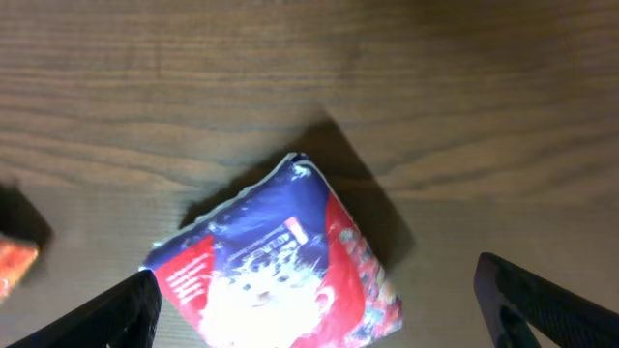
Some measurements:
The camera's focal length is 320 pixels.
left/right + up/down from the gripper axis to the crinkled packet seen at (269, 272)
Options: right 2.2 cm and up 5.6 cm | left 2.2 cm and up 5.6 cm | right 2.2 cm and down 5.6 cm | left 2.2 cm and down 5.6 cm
left 2.2 cm and down 5.6 cm

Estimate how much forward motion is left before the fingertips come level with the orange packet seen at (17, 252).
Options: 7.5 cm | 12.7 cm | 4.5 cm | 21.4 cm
12.7 cm

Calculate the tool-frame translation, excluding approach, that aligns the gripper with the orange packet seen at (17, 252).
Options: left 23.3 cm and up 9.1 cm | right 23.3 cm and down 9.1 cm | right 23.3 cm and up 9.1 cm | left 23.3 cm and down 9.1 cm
left 23.3 cm and down 9.1 cm

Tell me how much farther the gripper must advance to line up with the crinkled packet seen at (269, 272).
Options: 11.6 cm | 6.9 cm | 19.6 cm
6.9 cm

